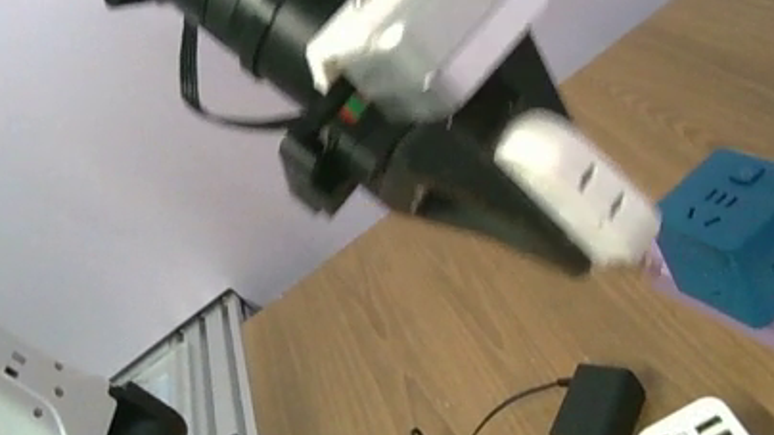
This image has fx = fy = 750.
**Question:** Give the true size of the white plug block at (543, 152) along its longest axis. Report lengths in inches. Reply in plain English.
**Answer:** Based on the photo, the length of the white plug block at (543, 152) is estimated at 2.3 in.

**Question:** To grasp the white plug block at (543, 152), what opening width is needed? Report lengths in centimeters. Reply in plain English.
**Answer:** For the white plug block at (543, 152), the width is 2.4 cm.

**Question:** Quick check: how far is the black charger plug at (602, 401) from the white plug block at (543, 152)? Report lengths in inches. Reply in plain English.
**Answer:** The distance from the black charger plug at (602, 401) to the white plug block at (543, 152) is 9.0 in.

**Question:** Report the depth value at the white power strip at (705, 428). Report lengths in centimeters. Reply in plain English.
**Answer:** Seen from the camera, the white power strip at (705, 428) lies at a depth of 36.0 cm.

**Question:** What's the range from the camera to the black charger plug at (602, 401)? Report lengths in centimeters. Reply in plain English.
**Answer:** Measured from the camera, the black charger plug at (602, 401) is 40.8 cm away.

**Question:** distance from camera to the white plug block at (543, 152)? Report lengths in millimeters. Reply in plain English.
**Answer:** The depth of the white plug block at (543, 152) is 224 mm.

